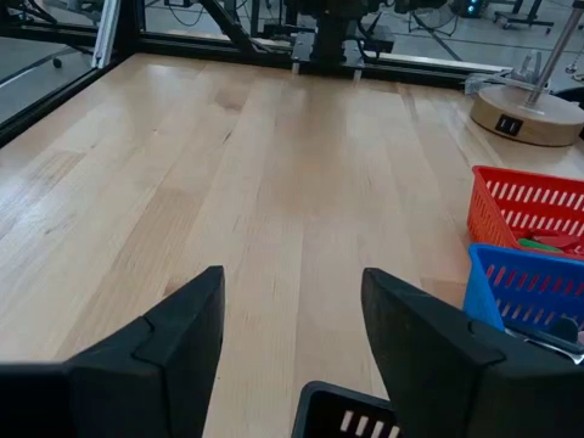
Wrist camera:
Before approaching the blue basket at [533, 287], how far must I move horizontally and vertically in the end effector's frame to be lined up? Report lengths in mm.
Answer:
right: 170 millimeters and down: 77 millimeters
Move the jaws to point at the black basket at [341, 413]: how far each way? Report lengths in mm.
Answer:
right: 25 millimeters and down: 84 millimeters
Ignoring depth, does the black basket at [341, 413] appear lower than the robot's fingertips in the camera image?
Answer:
yes
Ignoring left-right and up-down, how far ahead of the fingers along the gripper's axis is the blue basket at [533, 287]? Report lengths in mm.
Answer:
128 millimeters
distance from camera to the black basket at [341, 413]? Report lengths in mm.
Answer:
170 millimeters
